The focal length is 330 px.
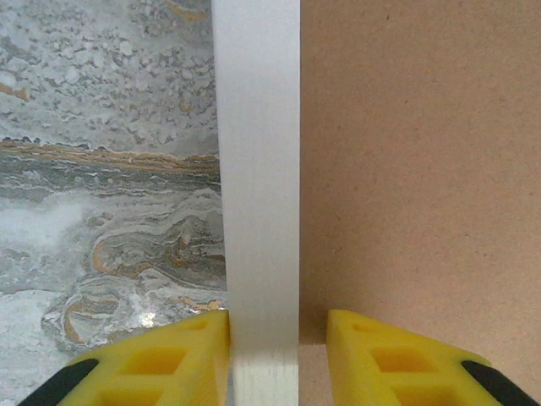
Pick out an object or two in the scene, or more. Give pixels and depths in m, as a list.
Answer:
- backing board (423,169): 0.098 m

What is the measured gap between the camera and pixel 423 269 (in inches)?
4.17

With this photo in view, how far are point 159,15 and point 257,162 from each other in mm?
49

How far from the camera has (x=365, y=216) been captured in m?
0.100

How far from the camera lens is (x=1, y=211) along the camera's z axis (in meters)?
0.095

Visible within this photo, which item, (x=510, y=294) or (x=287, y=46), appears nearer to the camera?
(x=287, y=46)

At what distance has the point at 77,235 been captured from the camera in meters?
0.099

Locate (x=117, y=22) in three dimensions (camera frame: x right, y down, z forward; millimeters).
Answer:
(-41, -48, 86)

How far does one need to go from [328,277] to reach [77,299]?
0.262ft

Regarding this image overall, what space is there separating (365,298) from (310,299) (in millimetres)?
18

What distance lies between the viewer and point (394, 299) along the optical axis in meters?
0.107

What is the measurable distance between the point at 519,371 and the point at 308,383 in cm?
7.7

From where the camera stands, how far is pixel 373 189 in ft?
0.323

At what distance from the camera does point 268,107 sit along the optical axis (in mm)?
77

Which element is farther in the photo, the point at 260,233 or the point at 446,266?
the point at 446,266

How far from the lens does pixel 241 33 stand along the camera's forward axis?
7.2 centimetres

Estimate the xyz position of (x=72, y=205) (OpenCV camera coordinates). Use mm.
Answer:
(-59, 1, 97)

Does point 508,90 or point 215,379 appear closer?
point 215,379
